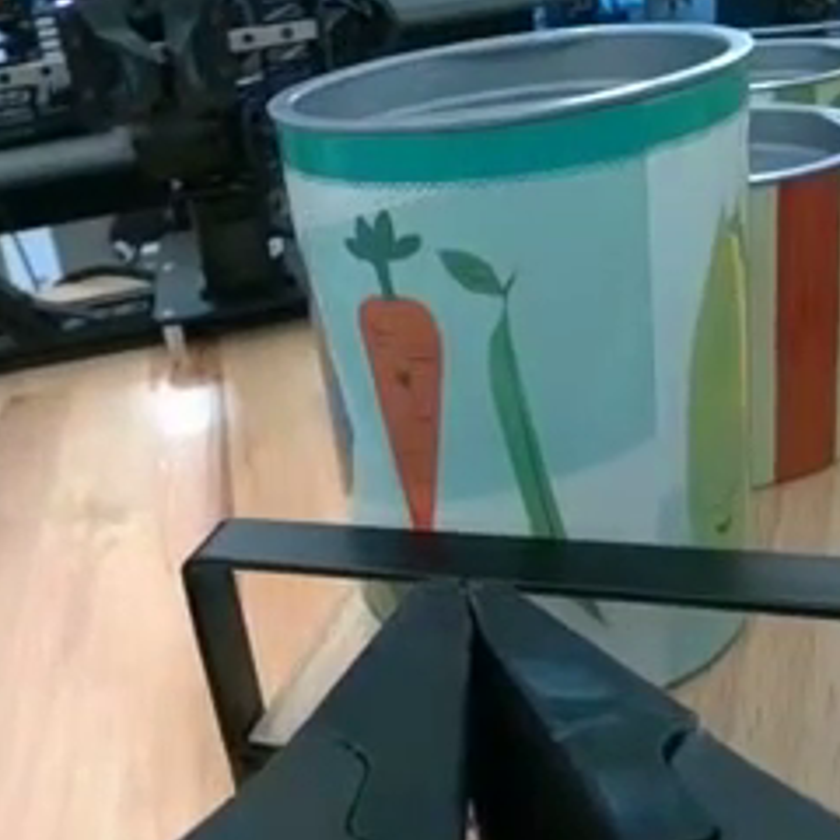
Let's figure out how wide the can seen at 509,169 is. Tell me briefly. The can seen at 509,169: about 5.8 cm.
